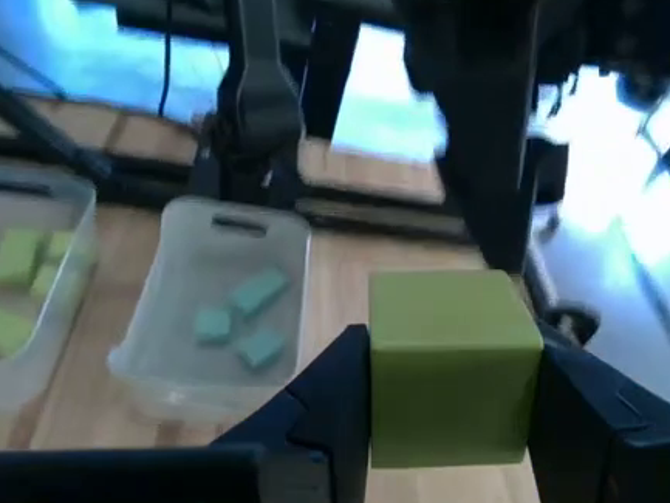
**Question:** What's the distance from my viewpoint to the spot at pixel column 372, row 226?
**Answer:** Looks like 64.8 cm.

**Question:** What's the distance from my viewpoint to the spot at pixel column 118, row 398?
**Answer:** Looks like 44.7 cm.

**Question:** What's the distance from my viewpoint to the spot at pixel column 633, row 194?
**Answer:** Looks like 257.4 cm.

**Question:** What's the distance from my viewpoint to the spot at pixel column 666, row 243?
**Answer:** Looks like 231.4 cm.

